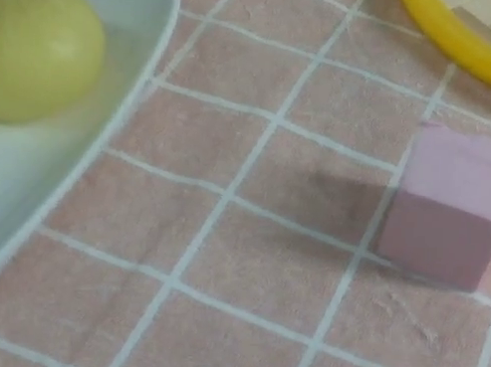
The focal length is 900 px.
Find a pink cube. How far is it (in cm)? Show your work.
Position in the image: (454, 200)
Endpoints: (426, 276), (478, 136)
Apparent size = sqrt((478 - 426)**2 + (276 - 136)**2) = 149 px
Actual size ~ 4.7 cm
Depth = focal length * actual size / apparent size = 900 * 4.7 / 149 = 28.4 cm
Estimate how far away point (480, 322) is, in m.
0.28
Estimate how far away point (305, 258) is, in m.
0.29
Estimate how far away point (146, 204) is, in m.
0.30
